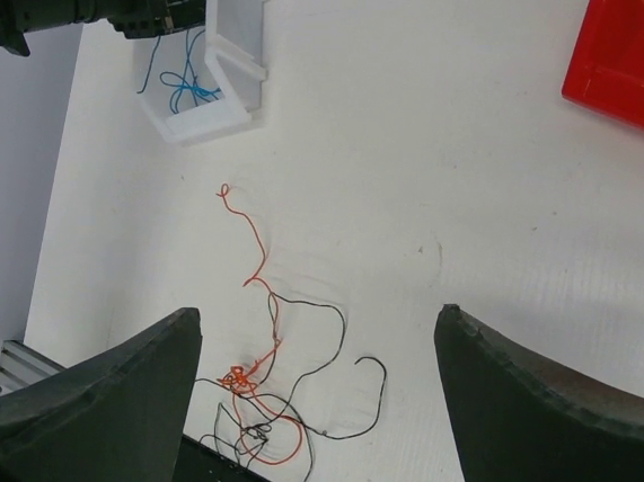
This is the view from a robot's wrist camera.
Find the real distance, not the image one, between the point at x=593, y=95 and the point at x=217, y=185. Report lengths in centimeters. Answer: Around 36.3 cm, point to point.
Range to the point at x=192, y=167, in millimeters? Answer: The depth is 555 mm.
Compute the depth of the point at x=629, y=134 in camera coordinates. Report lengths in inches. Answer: 12.6 in.
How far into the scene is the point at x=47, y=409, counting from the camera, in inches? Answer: 2.8 in or so.
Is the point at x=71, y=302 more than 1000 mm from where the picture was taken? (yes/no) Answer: no
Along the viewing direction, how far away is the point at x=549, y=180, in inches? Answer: Somewhere near 13.5 in.
